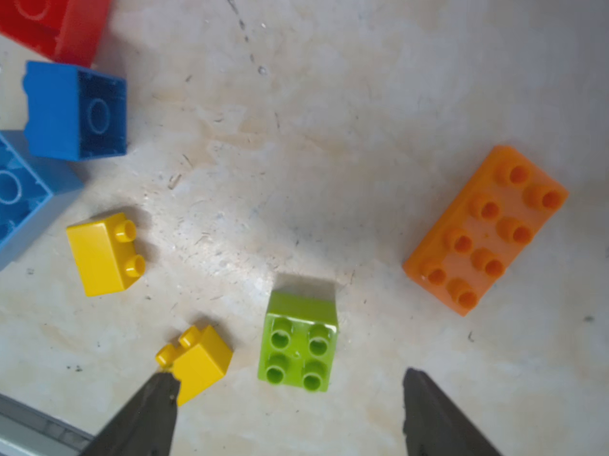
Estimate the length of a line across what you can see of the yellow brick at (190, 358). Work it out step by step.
Actual size ≈ 2.4 cm
Edges: (178, 340), (210, 385)
Size in pixels = √((210 − 178)² + (385 − 340)²) = 55 px
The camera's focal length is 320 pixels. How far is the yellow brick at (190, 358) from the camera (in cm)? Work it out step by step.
Depth = focal length × actual size ÷ size in pixels = 320 × 2.4 ÷ 55 = 14.0 cm
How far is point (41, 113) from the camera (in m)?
0.115
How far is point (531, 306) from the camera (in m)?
0.147
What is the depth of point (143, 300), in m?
0.161
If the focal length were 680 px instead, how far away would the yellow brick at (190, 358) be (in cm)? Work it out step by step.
Depth = focal length × actual size ÷ size in pixels = 680 × 2.4 ÷ 55 = 29.7 cm
